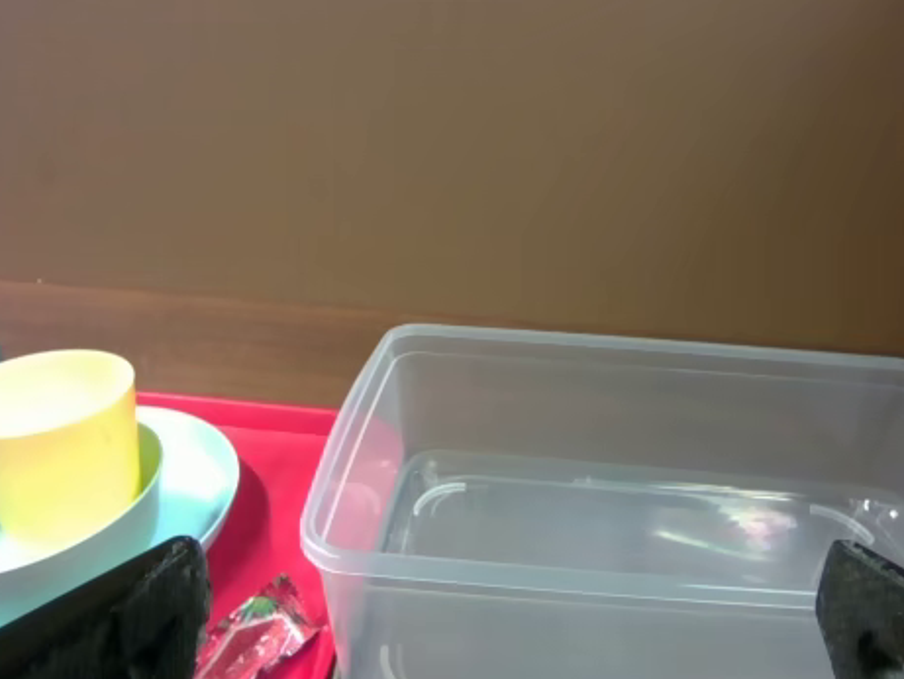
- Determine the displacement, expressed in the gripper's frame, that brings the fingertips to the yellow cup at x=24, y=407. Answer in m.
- It's 0.236 metres left, 0.086 metres down and 0.187 metres forward.
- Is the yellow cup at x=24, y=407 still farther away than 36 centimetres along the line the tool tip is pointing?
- No
